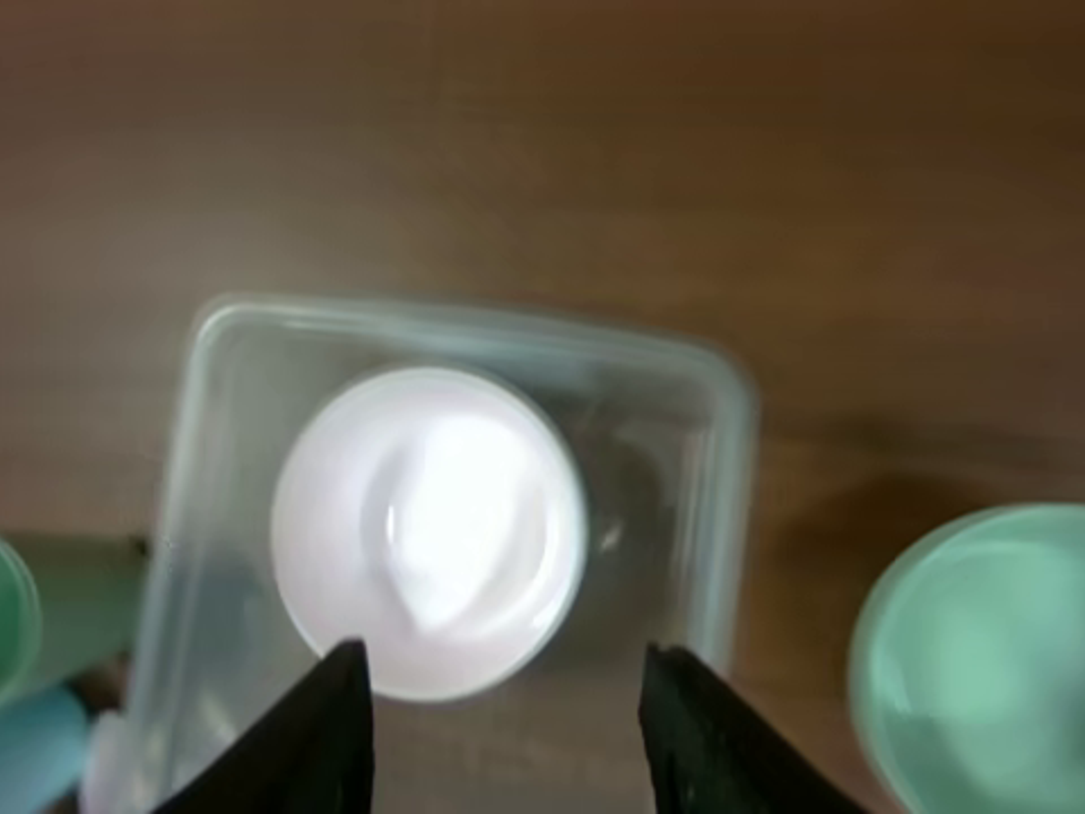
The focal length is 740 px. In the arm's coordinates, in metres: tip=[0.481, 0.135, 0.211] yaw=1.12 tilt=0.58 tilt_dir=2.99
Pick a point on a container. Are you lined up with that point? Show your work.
Container: pixel (530, 747)
Spot straight below the gripper: (628, 552)
Gap right in the image ≈ -0.042 m
Gap up in the image ≈ -0.081 m
Image right, in the arm's axes = (cos(yaw), sin(yaw)) = (cos(1.12), sin(1.12)) = (0.436, 0.900)
Image up, in the arm's axes = (-sin(yaw), cos(yaw)) = (-0.900, 0.436)
Move = gap right * image right + gap up * image up = -0.042 * (0.436, 0.900) + (-0.081) * (-0.900, 0.436) = (0.055, -0.073) m
New position = tip + move = (0.481, 0.135) + (0.055, -0.073) = (0.536, 0.062) m
Distance to move = sqrt(0.055^2 + (-0.073)^2) = 0.091 m
Lined up (within 0.02 m)? 0.091 >= 0.02, so no
